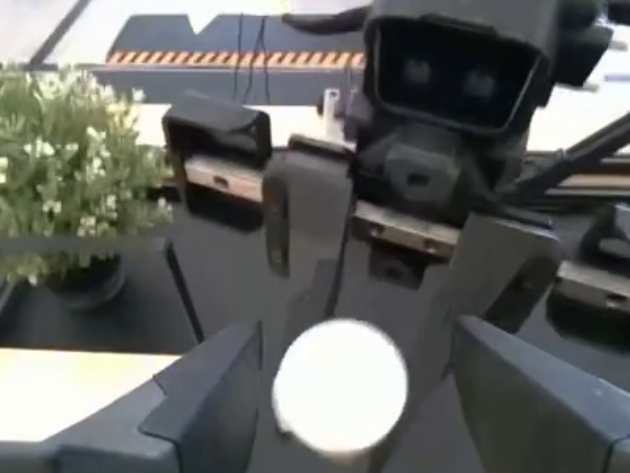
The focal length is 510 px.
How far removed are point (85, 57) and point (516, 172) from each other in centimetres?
268.2

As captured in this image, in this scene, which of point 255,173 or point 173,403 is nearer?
point 173,403

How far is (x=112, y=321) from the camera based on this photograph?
0.458 m

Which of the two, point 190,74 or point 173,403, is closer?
point 173,403

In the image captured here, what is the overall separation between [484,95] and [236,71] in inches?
89.37

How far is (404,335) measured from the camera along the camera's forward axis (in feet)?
1.467

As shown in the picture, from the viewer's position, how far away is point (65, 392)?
0.364m

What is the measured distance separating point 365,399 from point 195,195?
0.433 ft

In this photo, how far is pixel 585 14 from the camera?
0.439ft

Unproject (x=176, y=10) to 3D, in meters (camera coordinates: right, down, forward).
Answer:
(-0.746, -1.218, 2.772)

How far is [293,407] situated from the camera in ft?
0.332

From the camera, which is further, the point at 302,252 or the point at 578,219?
the point at 578,219

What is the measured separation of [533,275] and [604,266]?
3.1cm

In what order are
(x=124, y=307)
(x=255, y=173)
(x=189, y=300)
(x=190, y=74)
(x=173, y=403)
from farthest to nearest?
(x=190, y=74) > (x=124, y=307) > (x=189, y=300) > (x=255, y=173) > (x=173, y=403)

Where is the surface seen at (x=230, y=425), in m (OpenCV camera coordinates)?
(-0.013, 0.029, 0.078)

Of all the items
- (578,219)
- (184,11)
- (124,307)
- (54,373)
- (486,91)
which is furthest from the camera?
(184,11)

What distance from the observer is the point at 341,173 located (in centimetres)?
16.5

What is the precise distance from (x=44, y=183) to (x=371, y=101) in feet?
0.844

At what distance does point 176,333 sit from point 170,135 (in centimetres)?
30.1

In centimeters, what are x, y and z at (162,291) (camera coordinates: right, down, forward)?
(-14.5, 5.3, 48.1)

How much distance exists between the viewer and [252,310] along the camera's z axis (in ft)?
1.531

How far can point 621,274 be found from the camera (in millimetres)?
168

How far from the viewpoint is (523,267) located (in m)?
0.156
